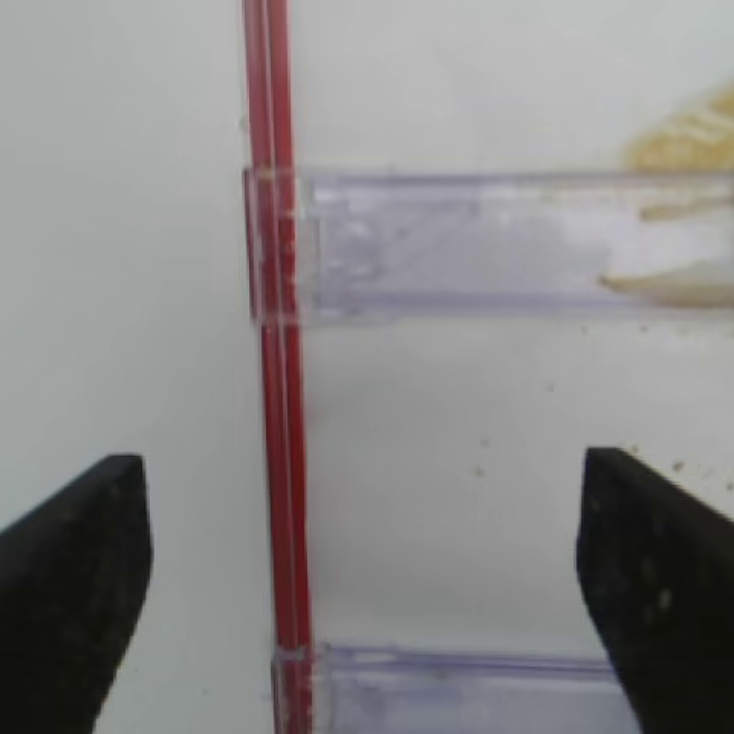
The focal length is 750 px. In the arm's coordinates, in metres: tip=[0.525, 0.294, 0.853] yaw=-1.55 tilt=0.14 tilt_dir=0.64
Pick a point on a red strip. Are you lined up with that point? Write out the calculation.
Red strip: at (277, 369)
Where the gripper would land: (384, 356)
Offset right in the image ≈ -0.029 m
Offset up in the image ≈ -0.004 m
Image right, in the arm's axes = (cos(yaw), sin(yaw)) = (cos(-1.55), sin(-1.55)) = (0.021, -1.000)
Image up, in the arm's axes = (-sin(yaw), cos(yaw)) = (1.000, 0.021)
Move = offset right × image right + offset up × image up = -0.029 × (0.021, -1.000) + (-0.004) × (1.000, 0.021) = (-0.005, 0.029) m
Goal = tip + move = (0.525, 0.294) + (-0.005, 0.029) = (0.520, 0.323) m
Distance to move = √((-0.005)² + 0.029²) = 0.029 m
Lined up (within 0.02 m)? 0.029 ≥ 0.02, so no
